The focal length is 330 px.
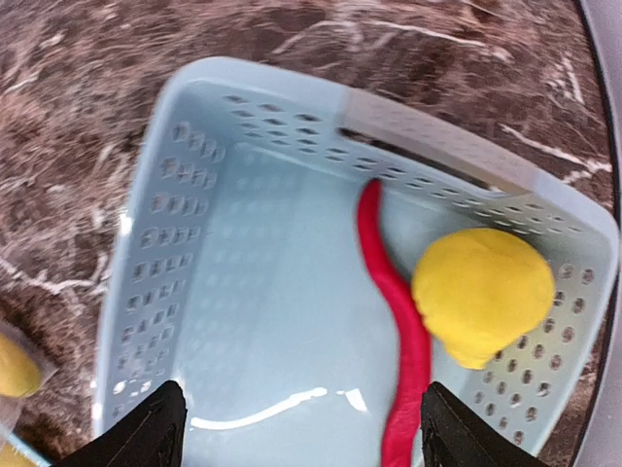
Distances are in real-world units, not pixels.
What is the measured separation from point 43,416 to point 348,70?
14.90 inches

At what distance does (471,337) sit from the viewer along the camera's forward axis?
0.136m

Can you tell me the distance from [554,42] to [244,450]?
38.9 centimetres

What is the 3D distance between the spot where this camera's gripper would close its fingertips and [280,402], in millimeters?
118

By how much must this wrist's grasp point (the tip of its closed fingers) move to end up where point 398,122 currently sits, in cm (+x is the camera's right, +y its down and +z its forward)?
(3.3, -9.1, 1.4)

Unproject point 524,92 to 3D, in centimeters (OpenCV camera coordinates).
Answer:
(15.7, -10.0, 18.4)

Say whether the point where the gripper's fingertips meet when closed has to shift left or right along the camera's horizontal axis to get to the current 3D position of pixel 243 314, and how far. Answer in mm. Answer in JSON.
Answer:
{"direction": "left", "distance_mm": 36}

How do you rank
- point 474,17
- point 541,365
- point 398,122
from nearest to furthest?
1. point 398,122
2. point 541,365
3. point 474,17

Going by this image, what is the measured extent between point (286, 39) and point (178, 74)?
0.109 meters

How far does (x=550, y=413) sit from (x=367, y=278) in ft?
0.416

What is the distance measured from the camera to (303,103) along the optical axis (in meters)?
0.110

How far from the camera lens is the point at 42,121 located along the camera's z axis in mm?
195

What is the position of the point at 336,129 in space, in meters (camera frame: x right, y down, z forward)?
(0.013, -0.041, 0.125)

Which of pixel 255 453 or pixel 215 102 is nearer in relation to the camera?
pixel 215 102

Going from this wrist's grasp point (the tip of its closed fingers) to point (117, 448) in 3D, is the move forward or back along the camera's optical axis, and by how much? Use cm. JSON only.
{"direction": "back", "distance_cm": 3.8}

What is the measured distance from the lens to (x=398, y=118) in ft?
0.353

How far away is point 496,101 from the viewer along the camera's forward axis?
0.186 meters

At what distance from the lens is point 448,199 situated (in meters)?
0.167

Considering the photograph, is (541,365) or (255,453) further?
(255,453)

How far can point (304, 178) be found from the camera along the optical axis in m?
0.190

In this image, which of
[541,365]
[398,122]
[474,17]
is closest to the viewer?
[398,122]

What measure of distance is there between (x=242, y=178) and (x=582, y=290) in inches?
7.65

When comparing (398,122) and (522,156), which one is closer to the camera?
(398,122)

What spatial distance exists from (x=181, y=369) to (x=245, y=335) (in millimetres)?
53

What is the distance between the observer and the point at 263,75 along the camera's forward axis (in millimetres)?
108

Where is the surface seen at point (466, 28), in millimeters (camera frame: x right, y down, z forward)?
(116, -144, 183)

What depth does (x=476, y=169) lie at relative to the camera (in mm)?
113
